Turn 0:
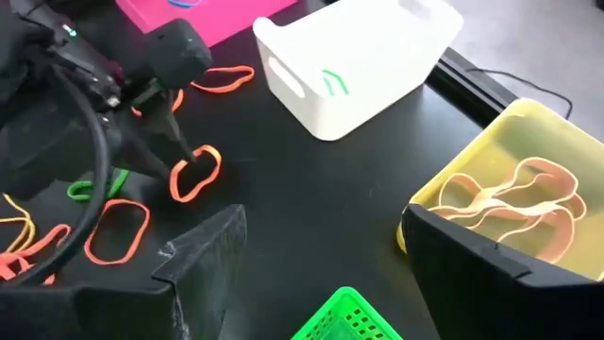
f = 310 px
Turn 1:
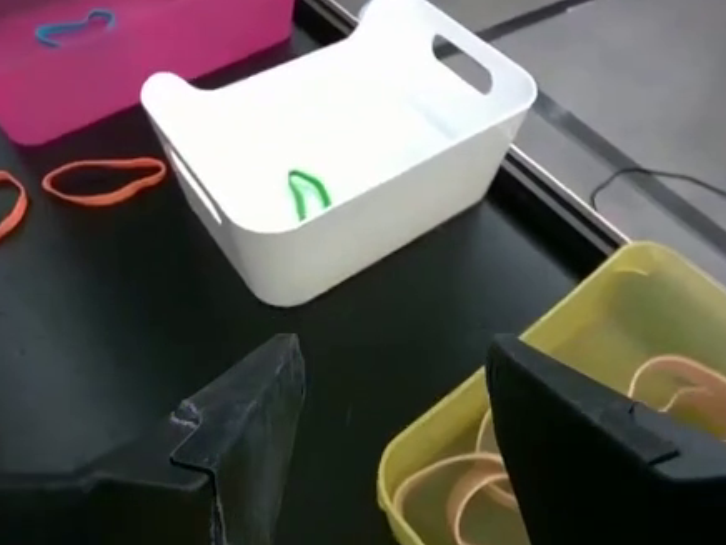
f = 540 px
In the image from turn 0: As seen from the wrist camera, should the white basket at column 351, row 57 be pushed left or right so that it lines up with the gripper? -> Left.
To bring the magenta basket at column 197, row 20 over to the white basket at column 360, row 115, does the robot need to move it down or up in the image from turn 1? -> Down.
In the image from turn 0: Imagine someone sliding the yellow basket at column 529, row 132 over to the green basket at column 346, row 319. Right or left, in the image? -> Left.
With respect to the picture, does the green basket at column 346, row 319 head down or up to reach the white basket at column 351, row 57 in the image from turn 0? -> Up.
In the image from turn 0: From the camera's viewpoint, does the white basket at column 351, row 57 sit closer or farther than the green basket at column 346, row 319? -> Farther.
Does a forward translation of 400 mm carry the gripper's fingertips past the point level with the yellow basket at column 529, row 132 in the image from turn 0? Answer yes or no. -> Yes.
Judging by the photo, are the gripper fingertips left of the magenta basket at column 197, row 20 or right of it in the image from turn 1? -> Right.
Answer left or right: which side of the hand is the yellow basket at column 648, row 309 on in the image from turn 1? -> Right.
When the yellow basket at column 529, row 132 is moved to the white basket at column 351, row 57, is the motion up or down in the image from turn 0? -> Up.
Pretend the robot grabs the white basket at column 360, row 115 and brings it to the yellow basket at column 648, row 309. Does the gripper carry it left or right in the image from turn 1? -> Right.
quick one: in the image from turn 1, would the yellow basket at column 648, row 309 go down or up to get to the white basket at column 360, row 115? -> Up.
